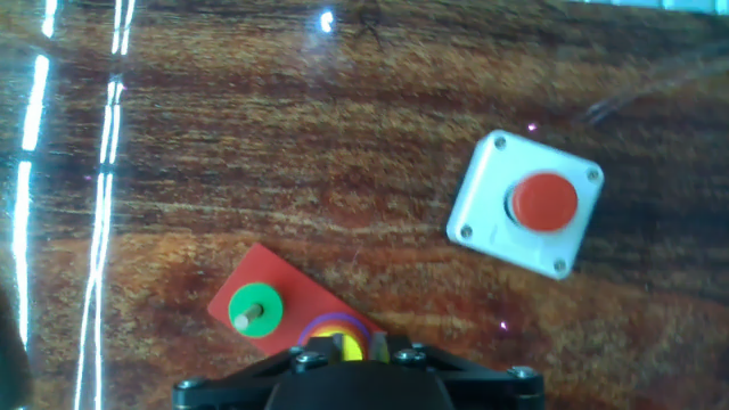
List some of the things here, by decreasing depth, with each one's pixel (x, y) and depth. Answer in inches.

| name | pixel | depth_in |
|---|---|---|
| red peg board | [304, 300] | 13.9 |
| green ring | [262, 294] | 12.7 |
| white box red button | [529, 204] | 10.7 |

